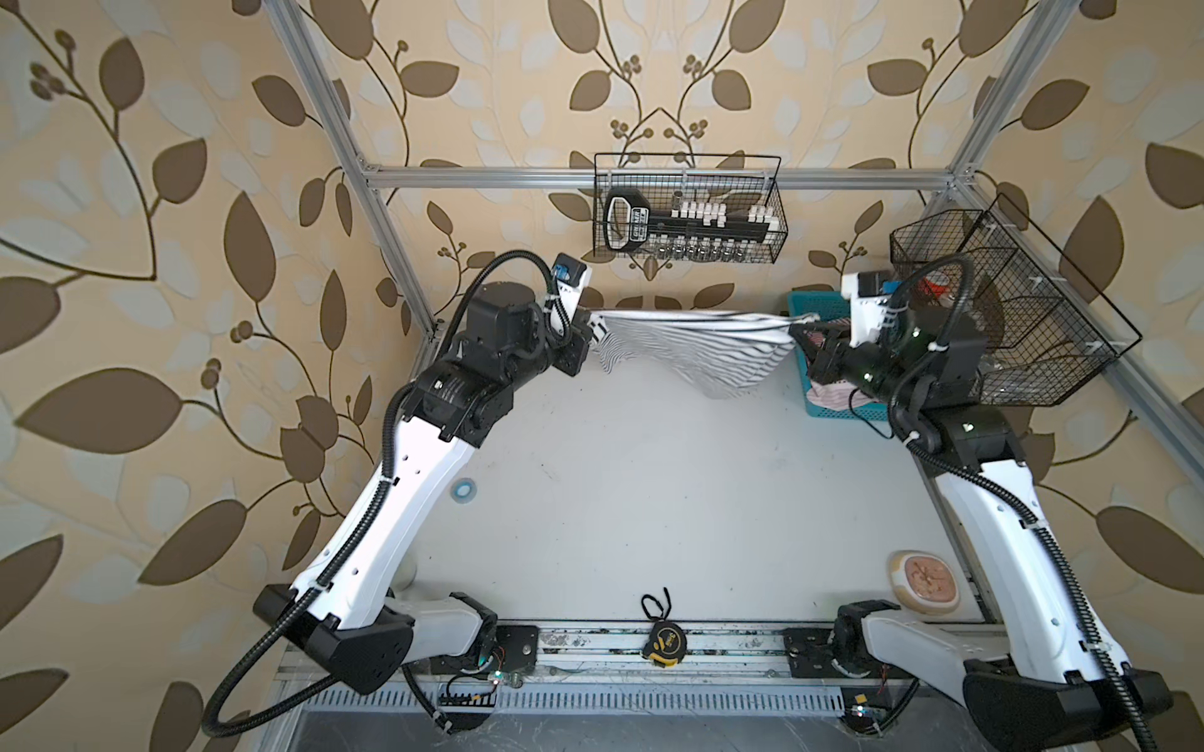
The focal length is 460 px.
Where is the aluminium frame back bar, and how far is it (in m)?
(364, 178), 0.928 m
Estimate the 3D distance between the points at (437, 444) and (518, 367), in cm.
12.1
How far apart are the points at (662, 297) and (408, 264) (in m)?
0.632
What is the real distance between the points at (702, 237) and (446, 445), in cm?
63.7
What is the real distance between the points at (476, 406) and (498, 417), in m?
0.036
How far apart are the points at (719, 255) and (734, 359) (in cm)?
26.2
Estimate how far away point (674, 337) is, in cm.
72.3
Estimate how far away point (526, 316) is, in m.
0.470
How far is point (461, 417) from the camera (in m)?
0.429
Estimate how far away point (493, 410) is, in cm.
45.0
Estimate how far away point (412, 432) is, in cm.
43.7
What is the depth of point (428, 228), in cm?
103.9
